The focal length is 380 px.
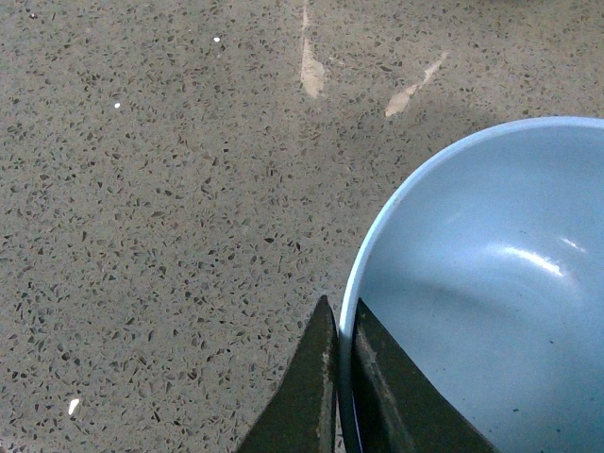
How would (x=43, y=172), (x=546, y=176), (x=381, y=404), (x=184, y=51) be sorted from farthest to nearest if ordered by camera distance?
(x=184, y=51) > (x=43, y=172) > (x=546, y=176) > (x=381, y=404)

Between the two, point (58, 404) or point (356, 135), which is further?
point (356, 135)

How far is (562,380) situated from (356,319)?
89 millimetres

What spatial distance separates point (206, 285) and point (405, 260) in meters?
0.077

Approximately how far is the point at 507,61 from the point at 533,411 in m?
0.168

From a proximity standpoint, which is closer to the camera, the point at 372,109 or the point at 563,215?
the point at 563,215

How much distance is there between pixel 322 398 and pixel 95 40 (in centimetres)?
19.5

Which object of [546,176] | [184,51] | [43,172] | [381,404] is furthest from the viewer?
[184,51]

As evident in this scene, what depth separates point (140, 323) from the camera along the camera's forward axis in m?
0.142

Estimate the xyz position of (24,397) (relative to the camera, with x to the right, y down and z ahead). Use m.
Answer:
(-0.098, 0.058, 0.132)

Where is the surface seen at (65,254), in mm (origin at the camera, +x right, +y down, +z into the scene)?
(-93, 9, 147)

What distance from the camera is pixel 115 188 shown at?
157 mm

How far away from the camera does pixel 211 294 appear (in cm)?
14.7

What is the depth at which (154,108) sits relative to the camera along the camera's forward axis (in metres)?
0.170

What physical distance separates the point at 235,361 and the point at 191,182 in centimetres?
7.6

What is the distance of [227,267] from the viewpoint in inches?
5.94

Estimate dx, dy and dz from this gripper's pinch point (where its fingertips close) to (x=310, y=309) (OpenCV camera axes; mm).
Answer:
(-5, 9, 47)

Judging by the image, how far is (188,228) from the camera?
154 mm

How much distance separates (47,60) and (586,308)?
0.800 feet

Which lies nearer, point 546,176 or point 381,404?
point 381,404

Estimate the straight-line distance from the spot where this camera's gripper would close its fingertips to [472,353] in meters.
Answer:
0.059

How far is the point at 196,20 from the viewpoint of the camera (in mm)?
187

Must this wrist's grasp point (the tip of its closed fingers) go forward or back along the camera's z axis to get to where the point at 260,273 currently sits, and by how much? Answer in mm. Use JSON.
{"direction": "forward", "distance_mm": 50}

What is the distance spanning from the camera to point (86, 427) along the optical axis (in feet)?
0.428

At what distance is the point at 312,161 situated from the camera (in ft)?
0.550

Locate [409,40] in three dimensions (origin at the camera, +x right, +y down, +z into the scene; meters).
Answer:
(0.056, -0.100, 0.194)

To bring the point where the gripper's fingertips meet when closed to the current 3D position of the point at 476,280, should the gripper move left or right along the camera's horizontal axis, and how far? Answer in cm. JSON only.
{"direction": "right", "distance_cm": 5.2}
